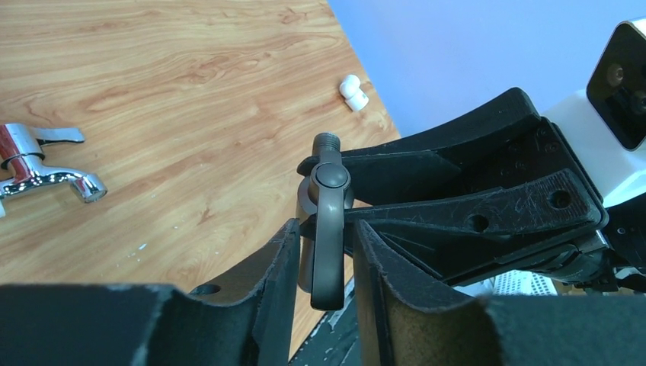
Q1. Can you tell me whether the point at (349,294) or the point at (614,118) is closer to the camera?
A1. the point at (614,118)

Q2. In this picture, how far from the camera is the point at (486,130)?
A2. 0.162m

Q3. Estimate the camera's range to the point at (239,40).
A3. 0.499m

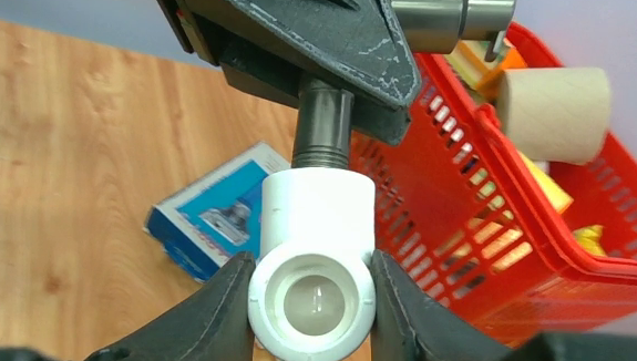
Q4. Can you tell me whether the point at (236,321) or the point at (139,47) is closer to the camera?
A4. the point at (236,321)

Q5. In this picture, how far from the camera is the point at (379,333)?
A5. 0.112m

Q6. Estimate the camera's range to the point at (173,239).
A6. 0.432m

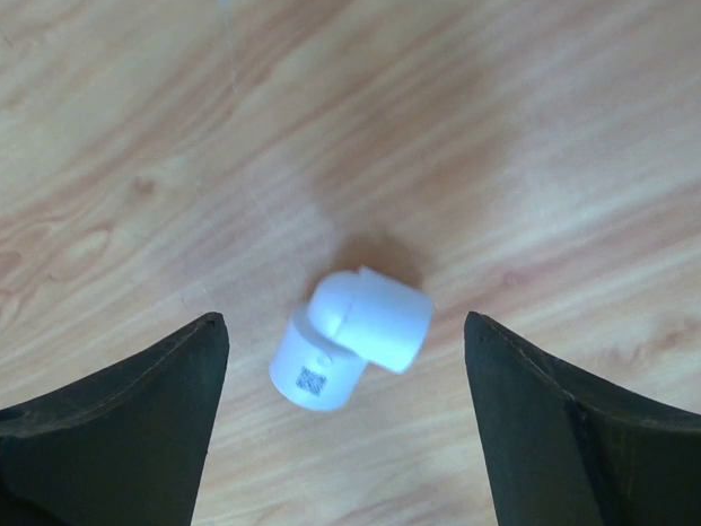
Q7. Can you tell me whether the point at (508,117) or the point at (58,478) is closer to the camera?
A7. the point at (58,478)

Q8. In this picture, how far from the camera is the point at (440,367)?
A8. 0.221m

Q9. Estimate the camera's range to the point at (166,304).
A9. 0.228m

